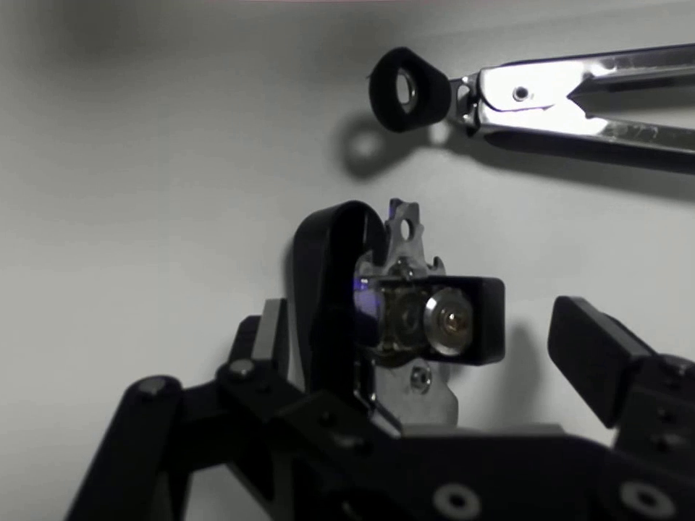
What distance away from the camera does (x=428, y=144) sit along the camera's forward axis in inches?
6.96

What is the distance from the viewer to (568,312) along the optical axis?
154mm

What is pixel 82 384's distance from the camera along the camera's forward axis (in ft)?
0.544

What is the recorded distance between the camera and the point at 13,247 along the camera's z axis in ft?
0.548

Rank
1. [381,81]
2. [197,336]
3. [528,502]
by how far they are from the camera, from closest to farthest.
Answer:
[528,502] → [381,81] → [197,336]

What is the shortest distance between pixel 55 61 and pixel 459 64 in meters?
0.144

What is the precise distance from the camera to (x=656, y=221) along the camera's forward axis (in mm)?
180

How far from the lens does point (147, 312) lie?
16.8 centimetres

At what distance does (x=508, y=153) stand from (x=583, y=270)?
0.160ft

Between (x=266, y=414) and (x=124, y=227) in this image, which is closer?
(x=266, y=414)

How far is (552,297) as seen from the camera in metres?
0.177

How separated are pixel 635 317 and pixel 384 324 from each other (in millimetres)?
97

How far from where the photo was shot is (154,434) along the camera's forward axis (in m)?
0.092

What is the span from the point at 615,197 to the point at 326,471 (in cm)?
15.0

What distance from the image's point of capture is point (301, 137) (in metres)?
0.174

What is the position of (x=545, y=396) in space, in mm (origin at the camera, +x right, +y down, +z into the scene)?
(68, 47, 175)

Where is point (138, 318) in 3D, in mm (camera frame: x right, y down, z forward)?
(-72, 20, 168)

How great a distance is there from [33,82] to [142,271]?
7.8cm

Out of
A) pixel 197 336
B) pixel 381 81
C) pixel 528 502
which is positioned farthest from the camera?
pixel 197 336

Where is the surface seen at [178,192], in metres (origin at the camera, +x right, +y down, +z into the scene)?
(-0.059, -0.024, 0.171)

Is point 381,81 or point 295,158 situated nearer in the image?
point 381,81

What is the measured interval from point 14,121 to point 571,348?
200 mm
